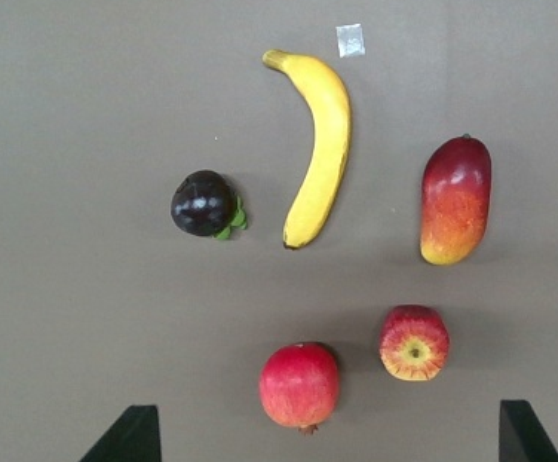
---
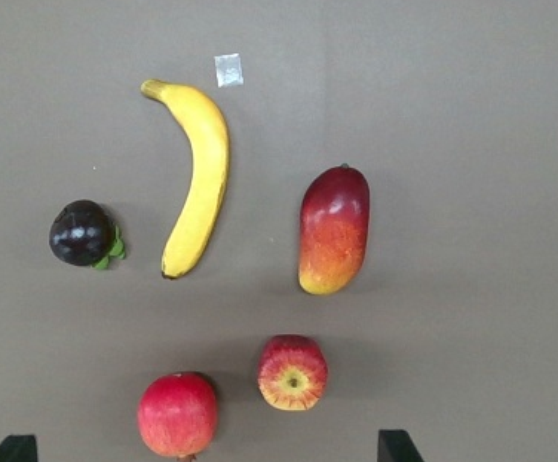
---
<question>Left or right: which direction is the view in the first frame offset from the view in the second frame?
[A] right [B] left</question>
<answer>B</answer>
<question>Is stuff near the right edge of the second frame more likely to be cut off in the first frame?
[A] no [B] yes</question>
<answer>B</answer>
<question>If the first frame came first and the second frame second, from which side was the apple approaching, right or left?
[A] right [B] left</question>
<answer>A</answer>
